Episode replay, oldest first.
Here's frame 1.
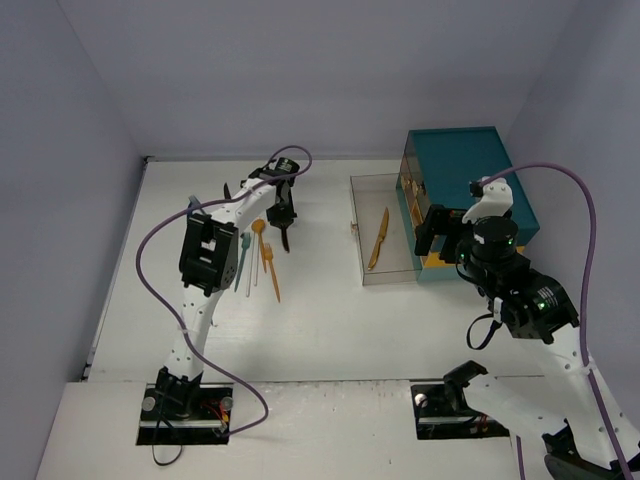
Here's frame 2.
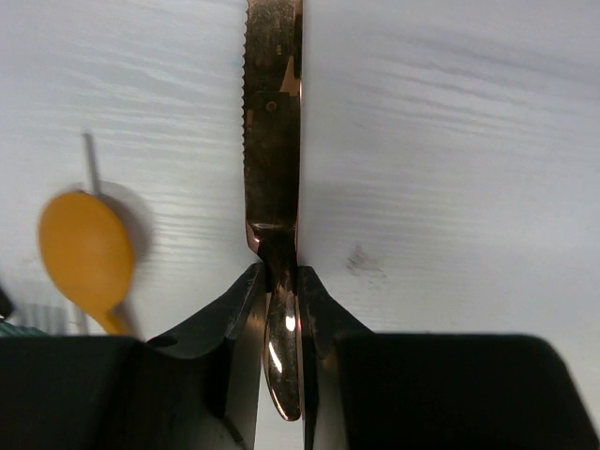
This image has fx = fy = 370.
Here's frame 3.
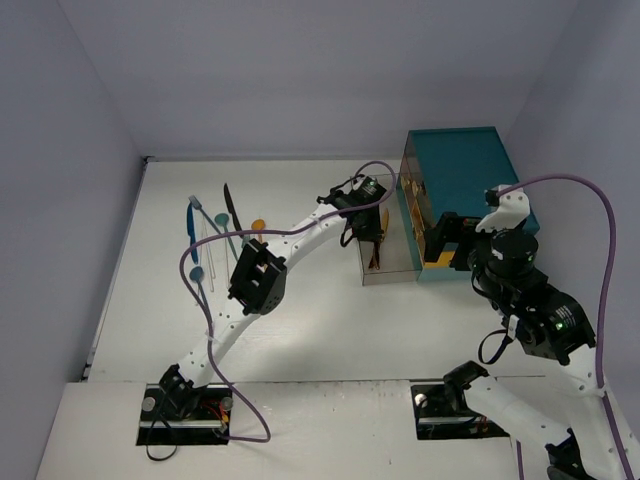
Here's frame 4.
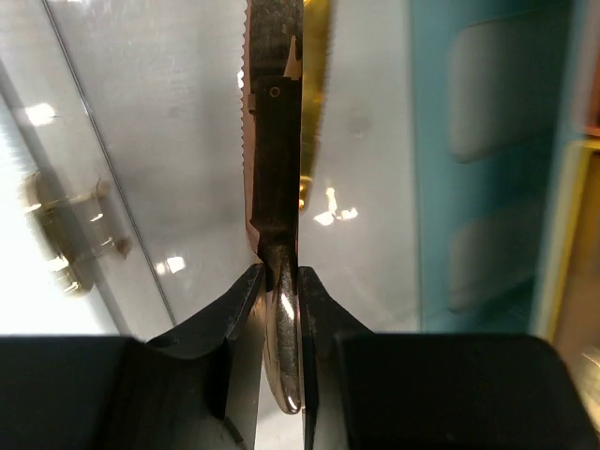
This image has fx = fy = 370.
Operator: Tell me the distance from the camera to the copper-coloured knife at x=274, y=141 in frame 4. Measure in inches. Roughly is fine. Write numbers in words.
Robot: five inches
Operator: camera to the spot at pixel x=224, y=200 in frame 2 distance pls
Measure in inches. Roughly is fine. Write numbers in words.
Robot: five inches
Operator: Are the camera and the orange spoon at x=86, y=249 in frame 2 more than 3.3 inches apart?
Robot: yes
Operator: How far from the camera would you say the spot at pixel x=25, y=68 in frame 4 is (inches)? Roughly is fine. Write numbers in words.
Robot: five inches
